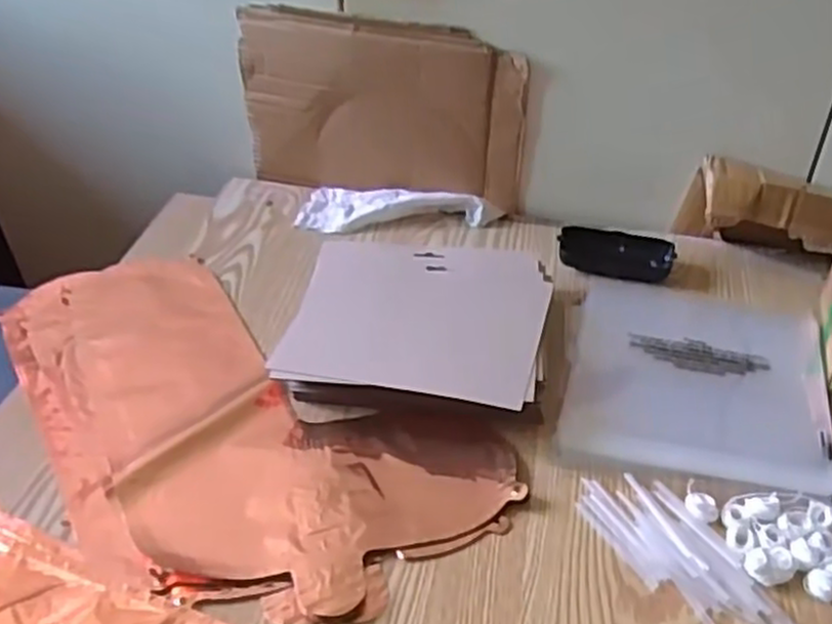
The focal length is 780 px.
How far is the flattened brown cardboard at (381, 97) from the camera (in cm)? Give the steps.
Edge pixels: (240, 73), (527, 116)
Actual size: about 28.4 cm
Size in the image = sqrt((527 - 240)^2 + (116 - 73)^2) = 290 px
Depth = focal length * actual size / size in the image = 780 * 28.4 / 290 = 76.4 cm
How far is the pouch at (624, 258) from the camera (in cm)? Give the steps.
Edge pixels: (558, 245), (673, 264)
Actual size: about 11.4 cm
Size in the image = sqrt((673 - 558)^2 + (264 - 245)^2) = 117 px
Depth = focal length * actual size / size in the image = 780 * 11.4 / 117 = 76.0 cm
